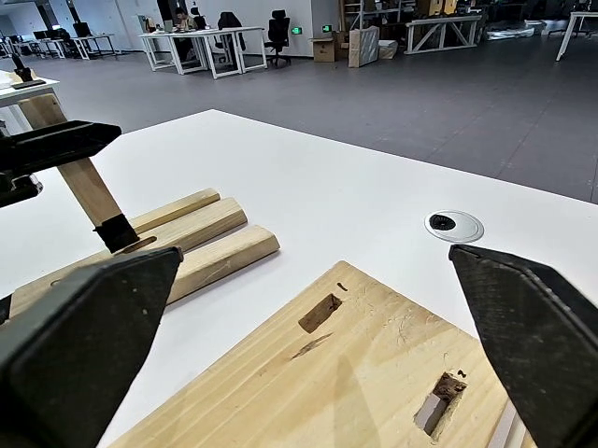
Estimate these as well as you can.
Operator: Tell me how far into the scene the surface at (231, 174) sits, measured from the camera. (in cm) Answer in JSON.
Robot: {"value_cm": 45.8}
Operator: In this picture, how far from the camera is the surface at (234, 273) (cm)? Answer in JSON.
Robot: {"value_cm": 27.8}
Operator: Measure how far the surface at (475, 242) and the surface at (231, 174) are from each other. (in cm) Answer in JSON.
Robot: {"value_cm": 35.5}
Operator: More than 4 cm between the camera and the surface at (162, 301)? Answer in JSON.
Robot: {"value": true}
